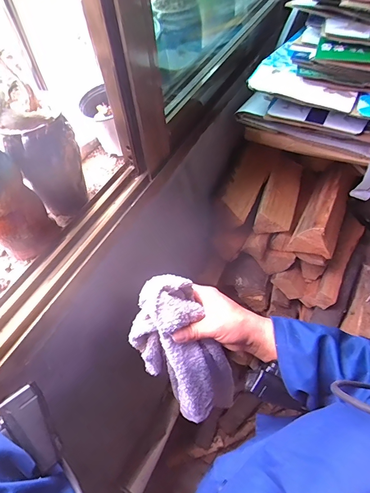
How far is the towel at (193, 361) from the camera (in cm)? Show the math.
Opposite edges: (146, 281), (208, 415)
True span ≈ 18.9 cm
Span in the image = √((208 − 146)² + (415 − 281)²) = 148 px
Focal length ≈ 350 px
Depth = focal length × true span / span in the image = 350 × 18.9 / 148 = 44.7 cm
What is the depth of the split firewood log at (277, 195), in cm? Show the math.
Opposite edges: (289, 159), (269, 233)
True span ≈ 16.6 cm
Span in the image = √((289 − 269)² + (233 − 159)²) = 77 px
Depth = focal length × true span / span in the image = 350 × 16.6 / 77 = 75.5 cm
